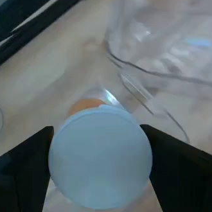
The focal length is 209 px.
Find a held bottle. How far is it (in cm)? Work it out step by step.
Location: (98, 155)
Endpoints: (65, 121), (138, 197)
Size in pixels = sqrt((138 - 65)**2 + (197 - 121)**2) = 105 px
Actual size ~ 4.4 cm
Depth = focal length * actual size / size in pixels = 209 * 4.4 / 105 = 8.8 cm
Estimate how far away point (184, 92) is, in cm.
32.4
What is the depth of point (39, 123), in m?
0.35
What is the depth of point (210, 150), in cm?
29.9
